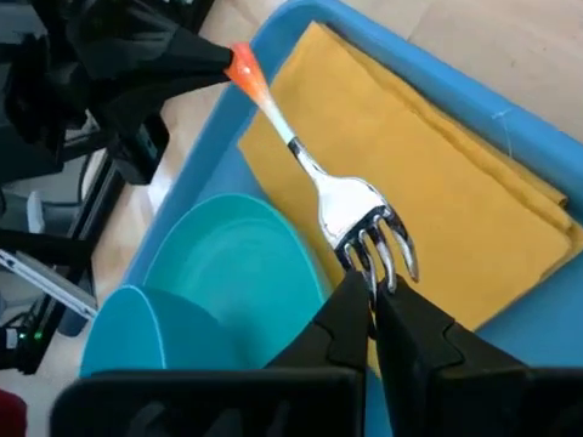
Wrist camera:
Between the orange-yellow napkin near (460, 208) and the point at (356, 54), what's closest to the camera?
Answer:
the orange-yellow napkin near (460, 208)
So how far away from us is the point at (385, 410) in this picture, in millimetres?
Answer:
~196 millimetres
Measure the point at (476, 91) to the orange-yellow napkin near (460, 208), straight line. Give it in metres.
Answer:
~0.053 metres
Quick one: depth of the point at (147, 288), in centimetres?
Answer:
~24.4 centimetres
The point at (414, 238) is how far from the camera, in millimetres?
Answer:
~195 millimetres
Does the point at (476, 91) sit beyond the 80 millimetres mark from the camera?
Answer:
yes
